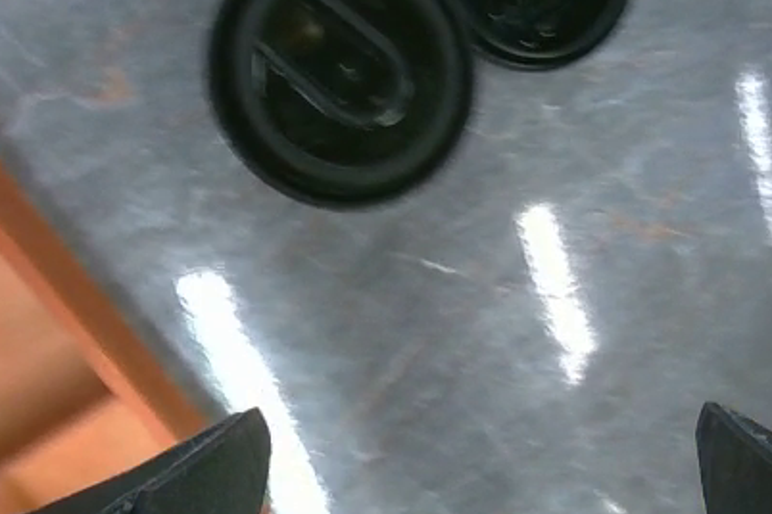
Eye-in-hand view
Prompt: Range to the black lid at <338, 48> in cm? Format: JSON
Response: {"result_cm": 23.7}

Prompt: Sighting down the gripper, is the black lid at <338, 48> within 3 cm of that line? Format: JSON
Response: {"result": false}

